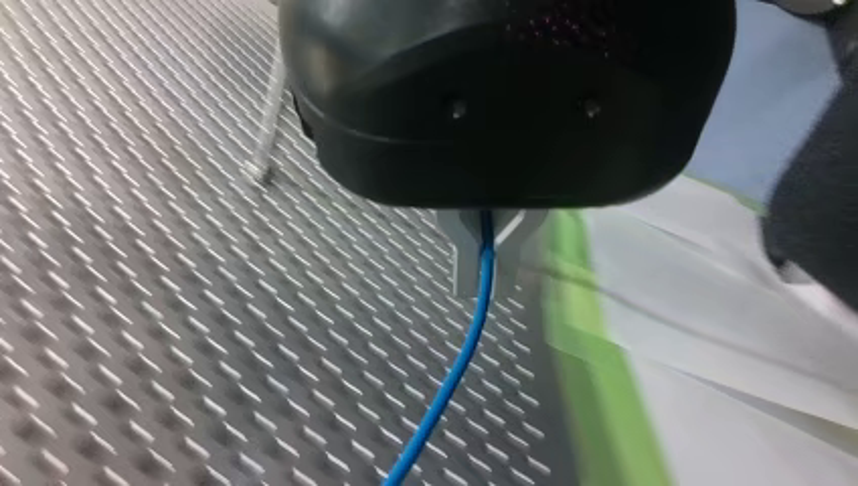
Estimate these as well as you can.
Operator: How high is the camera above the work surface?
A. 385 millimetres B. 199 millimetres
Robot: B. 199 millimetres
